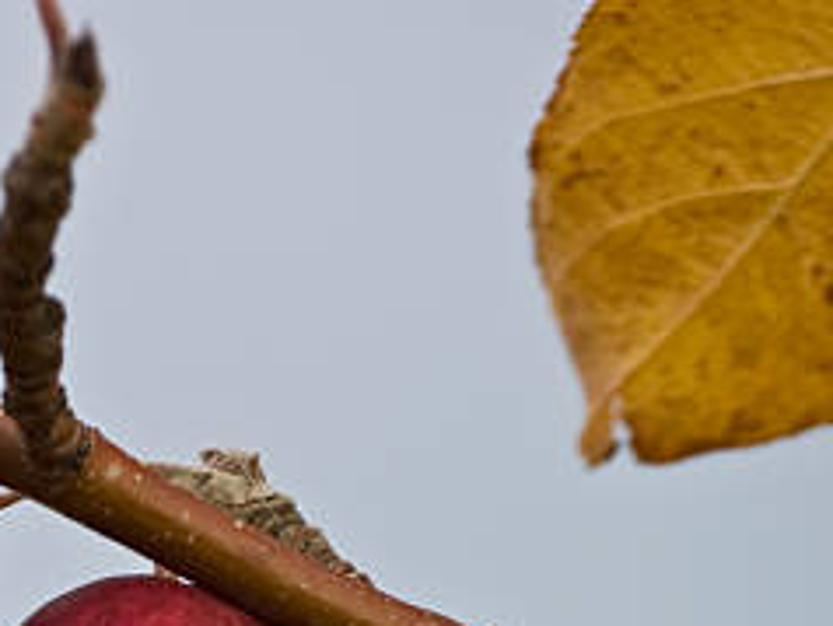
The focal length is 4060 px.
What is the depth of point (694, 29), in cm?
27.4
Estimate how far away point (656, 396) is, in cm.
27.3
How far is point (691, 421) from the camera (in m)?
0.27
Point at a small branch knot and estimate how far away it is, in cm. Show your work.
Location: (36, 264)
Edge pixels: (33, 463), (71, 40)
Apparent size = sqrt((71 - 33)**2 + (463 - 40)**2) = 425 px
Physical size ~ 2.4 cm
Depth = focal length * physical size / apparent size = 4060 * 2.4 / 425 = 22.9 cm
